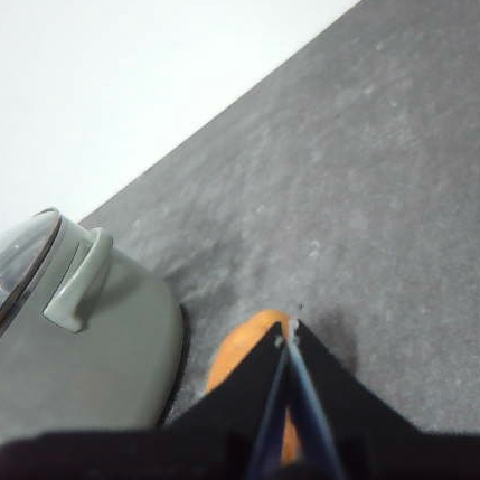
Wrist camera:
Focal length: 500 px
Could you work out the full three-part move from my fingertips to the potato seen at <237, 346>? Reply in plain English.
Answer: My fingers reach the potato seen at <237, 346> once I move 25 mm left, 69 mm down and 98 mm forward.
